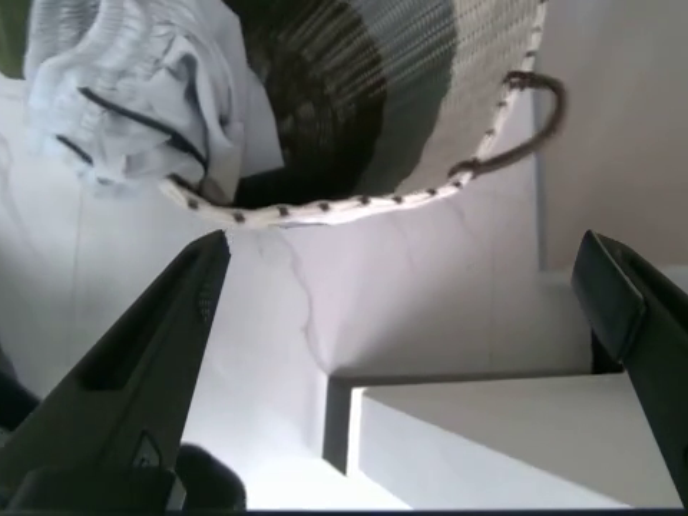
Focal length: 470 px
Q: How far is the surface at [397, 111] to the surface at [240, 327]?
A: Somewhere around 44 centimetres.
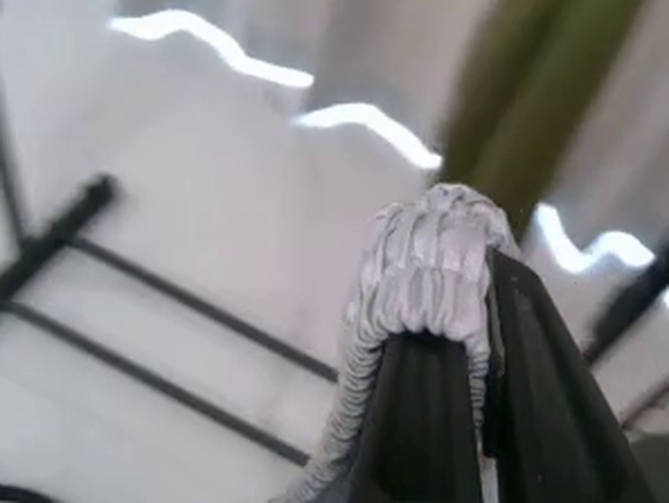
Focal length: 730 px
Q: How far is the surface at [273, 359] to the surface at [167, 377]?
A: Somewhere around 16 centimetres.
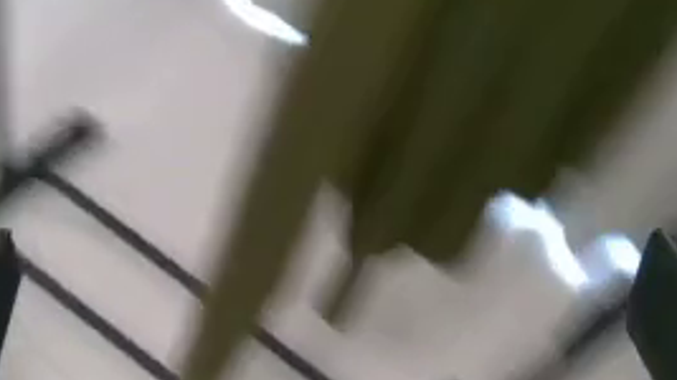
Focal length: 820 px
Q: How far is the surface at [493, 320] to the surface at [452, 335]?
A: Somewhere around 8 centimetres.
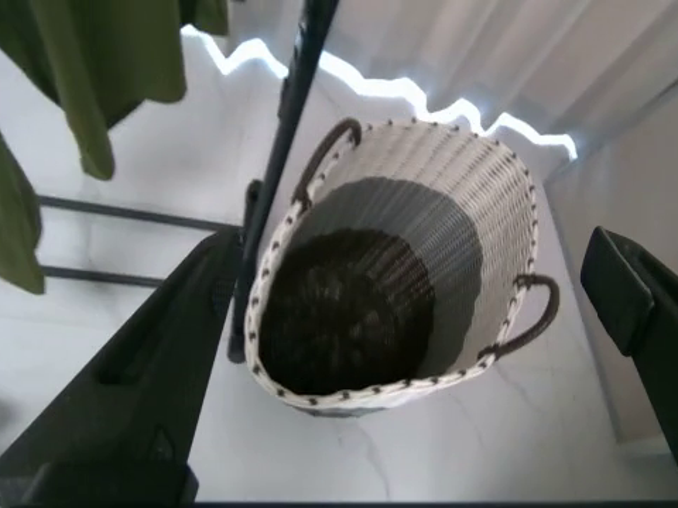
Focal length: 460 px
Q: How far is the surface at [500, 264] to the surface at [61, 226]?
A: Somewhere around 81 centimetres.
